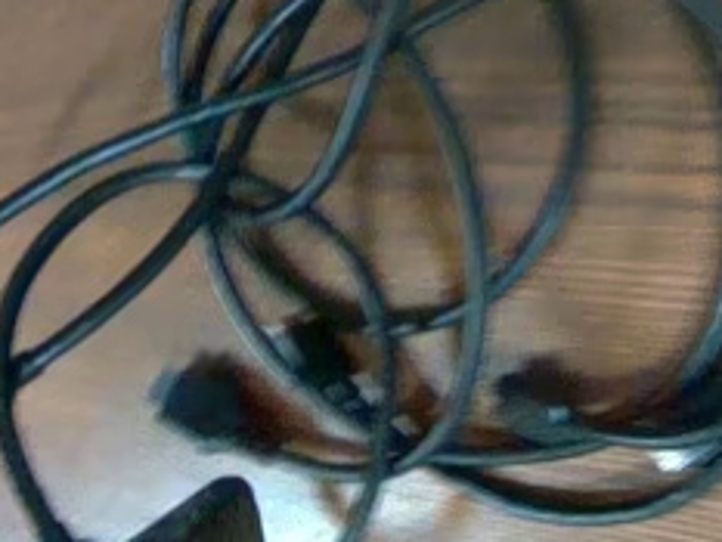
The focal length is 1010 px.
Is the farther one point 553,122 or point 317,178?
point 317,178

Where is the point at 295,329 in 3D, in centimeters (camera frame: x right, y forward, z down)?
(-1.7, 30.9, 1.7)

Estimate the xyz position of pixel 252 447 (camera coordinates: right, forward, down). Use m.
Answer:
(-0.031, 0.328, 0.054)

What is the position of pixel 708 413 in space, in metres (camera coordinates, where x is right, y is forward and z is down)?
(0.083, 0.234, 0.035)

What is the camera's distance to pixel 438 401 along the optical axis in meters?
0.286

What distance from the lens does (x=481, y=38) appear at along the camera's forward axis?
27.4 centimetres

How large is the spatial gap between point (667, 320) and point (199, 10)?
0.191 m

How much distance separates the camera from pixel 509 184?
0.270 meters

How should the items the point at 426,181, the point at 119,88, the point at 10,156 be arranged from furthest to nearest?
1. the point at 10,156
2. the point at 119,88
3. the point at 426,181

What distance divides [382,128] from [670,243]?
96 millimetres

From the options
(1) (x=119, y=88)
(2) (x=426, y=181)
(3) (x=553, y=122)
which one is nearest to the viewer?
(3) (x=553, y=122)

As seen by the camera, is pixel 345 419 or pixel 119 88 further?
pixel 119 88

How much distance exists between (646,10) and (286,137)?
124 mm

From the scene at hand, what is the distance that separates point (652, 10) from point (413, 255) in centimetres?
9.7

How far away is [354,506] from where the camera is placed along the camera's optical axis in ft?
0.946

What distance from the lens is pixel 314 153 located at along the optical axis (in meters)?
0.314

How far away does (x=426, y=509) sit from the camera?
11.46 inches

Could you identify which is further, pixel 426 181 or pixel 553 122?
pixel 426 181

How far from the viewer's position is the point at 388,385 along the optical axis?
0.940ft

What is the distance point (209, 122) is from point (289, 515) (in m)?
0.121

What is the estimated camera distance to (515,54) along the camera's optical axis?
0.268 metres

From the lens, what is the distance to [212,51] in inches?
13.21

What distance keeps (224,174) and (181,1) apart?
0.065 metres
